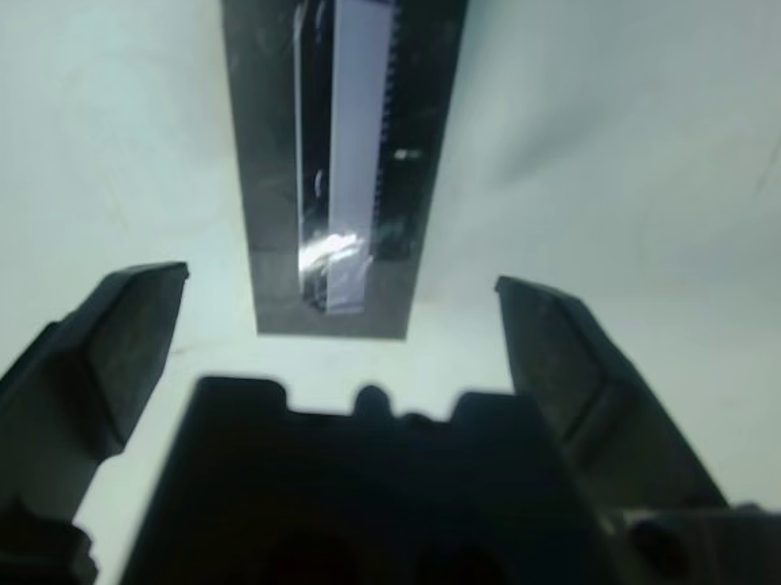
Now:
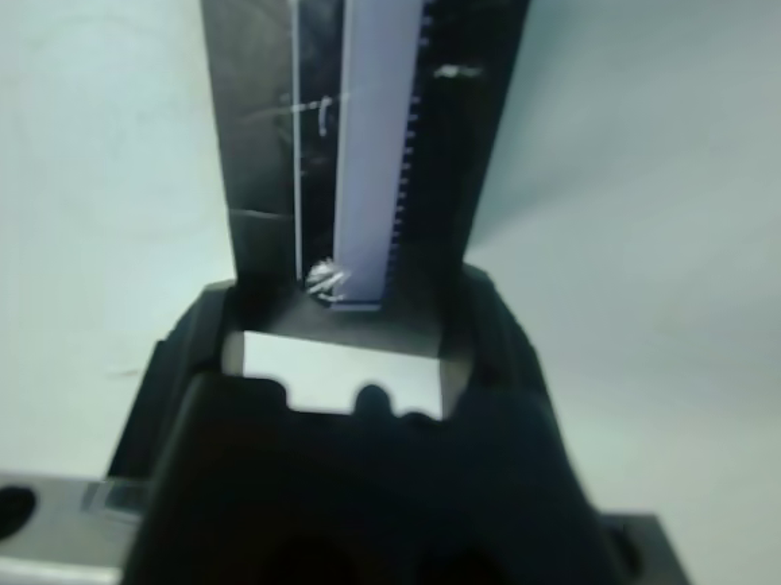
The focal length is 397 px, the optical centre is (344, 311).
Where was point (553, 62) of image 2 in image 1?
[492, 27]
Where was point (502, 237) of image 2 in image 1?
[473, 183]
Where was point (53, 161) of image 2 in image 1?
[100, 166]
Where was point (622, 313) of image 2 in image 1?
[593, 238]
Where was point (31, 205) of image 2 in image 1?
[87, 205]
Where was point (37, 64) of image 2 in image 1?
[79, 89]
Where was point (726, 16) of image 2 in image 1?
out of view
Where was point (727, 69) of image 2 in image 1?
[649, 8]
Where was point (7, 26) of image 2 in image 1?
[51, 61]
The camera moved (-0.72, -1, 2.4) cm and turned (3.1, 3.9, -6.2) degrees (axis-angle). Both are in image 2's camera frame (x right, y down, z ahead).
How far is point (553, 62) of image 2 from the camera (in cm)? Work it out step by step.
Same point in image 1: (492, 27)
Lens distortion: small
Corrected for the turn = (492, 27) rotated by (-3.1, -3.9, 6.2) degrees = (484, 80)
Shift in x = 484 − 553 = -69 px
Pixels from centre = 484 − 344 = 140 px
Depth = (focal length × move right − pixels from centre × move ahead) / shift = (397 × (-0.72) − 140 × 2.4) / (-69) = (-285.84 − 336) / (-69) = -621.84 / (-69) = 9.0 cm
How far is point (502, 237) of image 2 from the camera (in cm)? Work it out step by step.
Same point in image 1: (473, 183)
Lens distortion: small
Corrected for the turn = (473, 183) rotated by (-3.1, -3.9, 6.2) degrees = (453, 221)
Shift in x = 453 − 502 = -49 px
Pixels from centre = 453 − 344 = 109 px
Depth = (focal length × move right − pixels from centre × move ahead) / shift = (397 × (-0.72) − 109 × 2.4) / (-49) = (-285.84 − 261.6) / (-49) = -547.44 / (-49) = 11.2 cm
